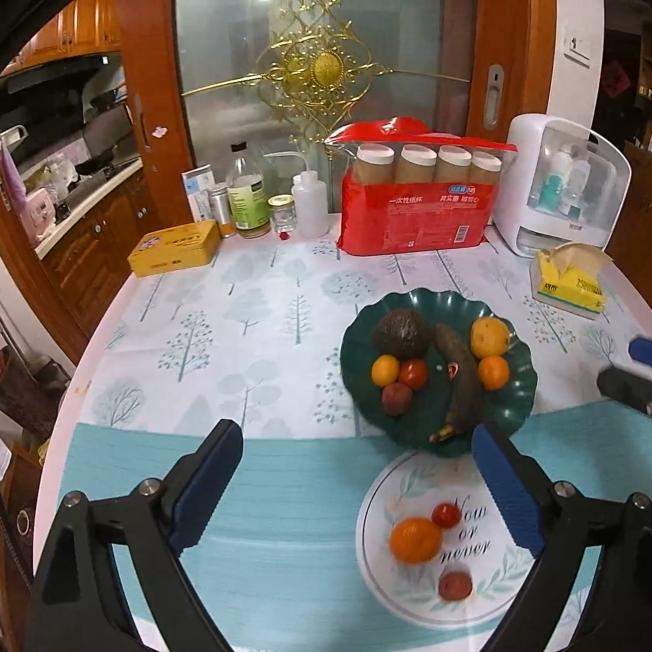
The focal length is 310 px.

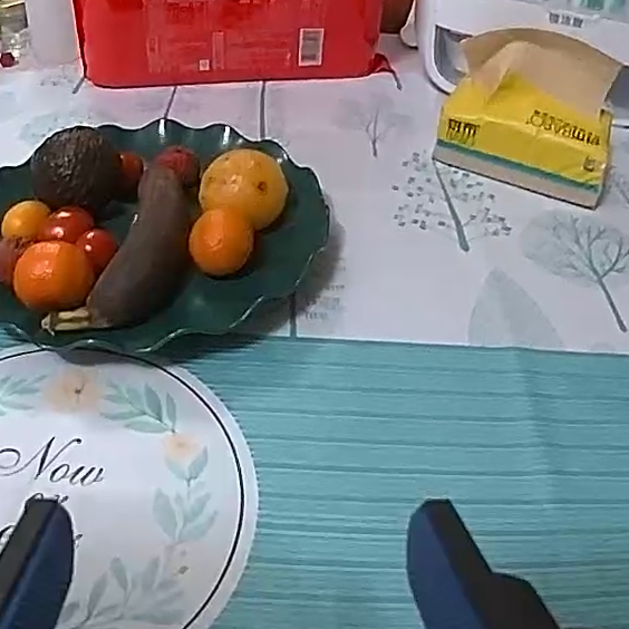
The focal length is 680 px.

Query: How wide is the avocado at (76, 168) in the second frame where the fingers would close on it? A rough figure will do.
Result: 6 cm.
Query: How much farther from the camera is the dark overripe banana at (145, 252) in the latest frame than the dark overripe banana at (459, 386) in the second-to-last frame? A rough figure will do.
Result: 6 cm.
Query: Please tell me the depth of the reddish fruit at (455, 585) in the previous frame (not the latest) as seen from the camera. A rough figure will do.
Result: 19 cm.
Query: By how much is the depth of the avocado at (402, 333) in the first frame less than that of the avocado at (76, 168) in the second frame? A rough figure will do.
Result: 7 cm.
